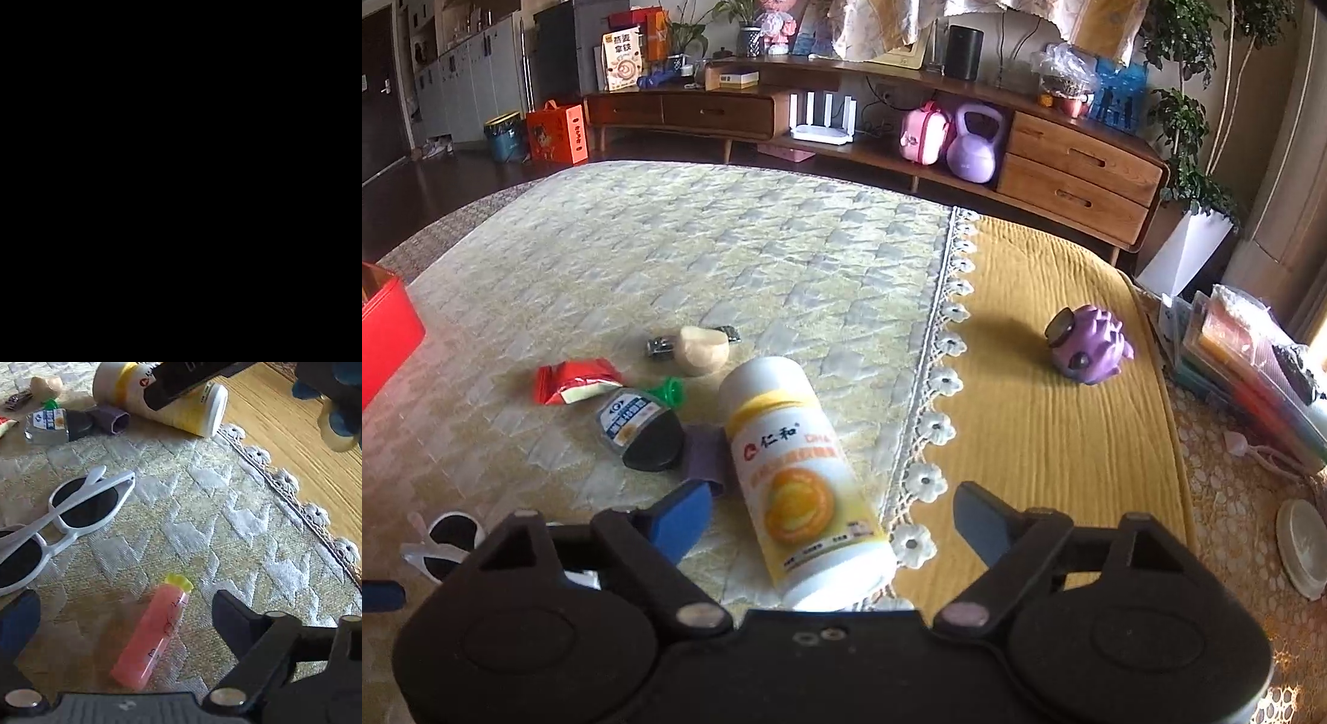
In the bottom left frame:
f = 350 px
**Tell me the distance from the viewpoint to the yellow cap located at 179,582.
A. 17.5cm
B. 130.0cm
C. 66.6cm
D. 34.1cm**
A

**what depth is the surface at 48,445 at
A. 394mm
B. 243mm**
B

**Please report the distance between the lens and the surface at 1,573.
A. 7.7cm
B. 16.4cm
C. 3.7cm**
B

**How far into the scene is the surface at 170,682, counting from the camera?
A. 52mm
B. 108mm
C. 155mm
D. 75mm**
C

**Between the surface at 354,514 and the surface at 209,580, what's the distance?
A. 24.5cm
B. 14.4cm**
B

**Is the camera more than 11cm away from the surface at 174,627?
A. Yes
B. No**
A

